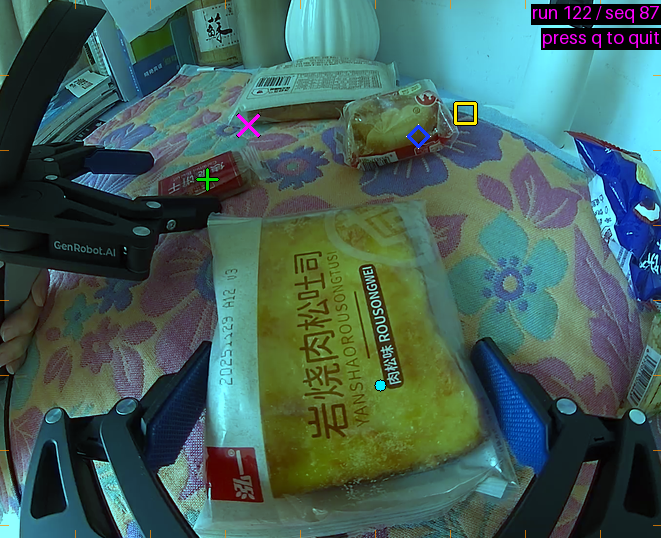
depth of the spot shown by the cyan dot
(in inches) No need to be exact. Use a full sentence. From the lens, the spot shown by the cyan dot is about 3 inches away.
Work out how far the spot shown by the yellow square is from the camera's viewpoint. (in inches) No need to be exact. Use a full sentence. The spot shown by the yellow square appears at a camera distance of 7 inches.
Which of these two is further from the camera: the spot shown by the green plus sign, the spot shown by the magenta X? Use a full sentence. From the camera's viewpoint, the farther of the spot shown by the green plus sign and the spot shown by the magenta X is the spot shown by the magenta X.
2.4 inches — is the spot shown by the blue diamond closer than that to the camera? no
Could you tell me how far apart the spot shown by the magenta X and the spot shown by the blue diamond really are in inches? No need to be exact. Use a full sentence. Measured in 3D, the distance from the spot shown by the magenta X to the spot shown by the blue diamond is 6 inches.
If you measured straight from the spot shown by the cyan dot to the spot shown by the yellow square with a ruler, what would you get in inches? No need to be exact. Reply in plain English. Straight-line distance, the spot shown by the cyan dot to the spot shown by the yellow square: 7 inches.
